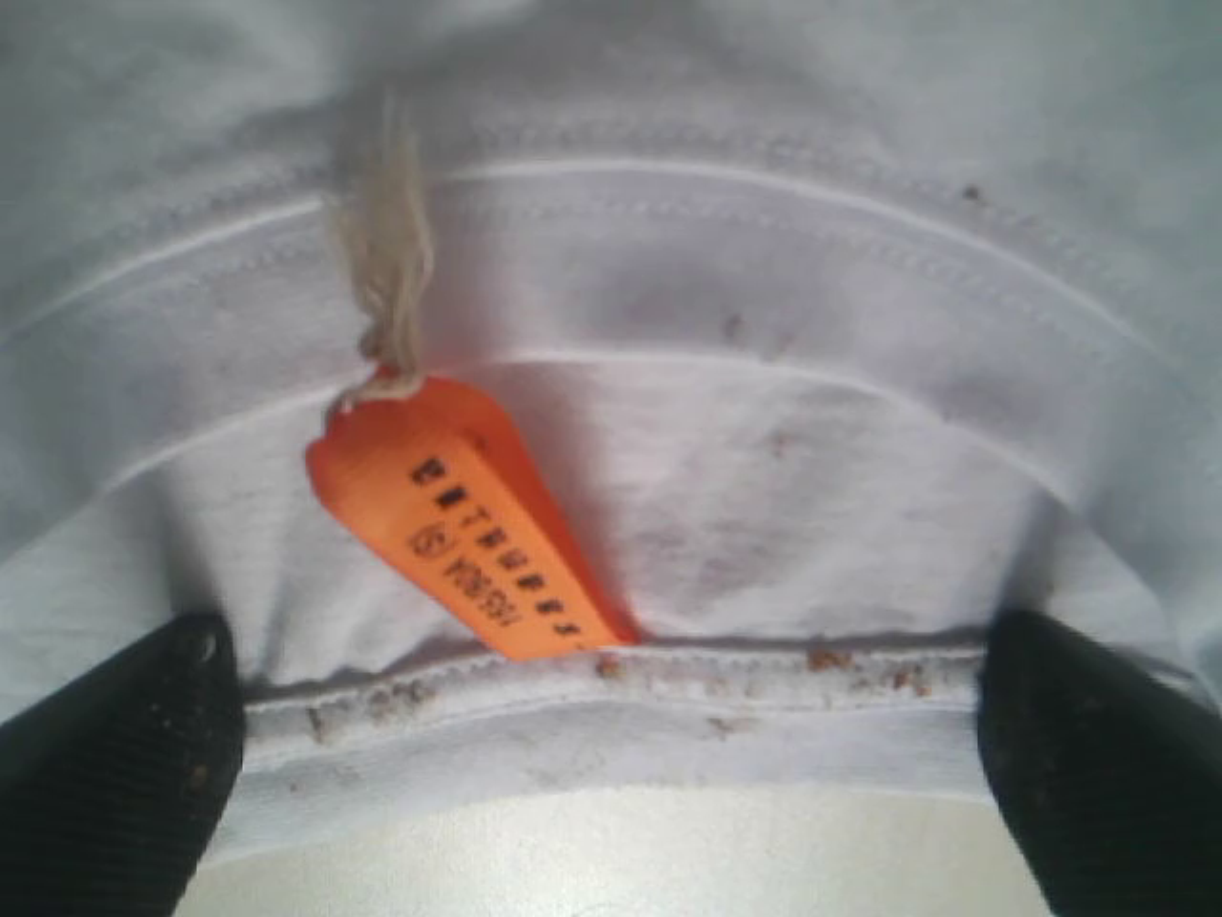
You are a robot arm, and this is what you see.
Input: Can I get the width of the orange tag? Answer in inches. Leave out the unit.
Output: 0.6
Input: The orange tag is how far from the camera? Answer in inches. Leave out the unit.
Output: 3.5
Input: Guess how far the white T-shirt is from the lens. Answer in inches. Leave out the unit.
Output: 3.5
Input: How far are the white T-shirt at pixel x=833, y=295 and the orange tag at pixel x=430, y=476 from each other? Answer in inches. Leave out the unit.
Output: 1.6
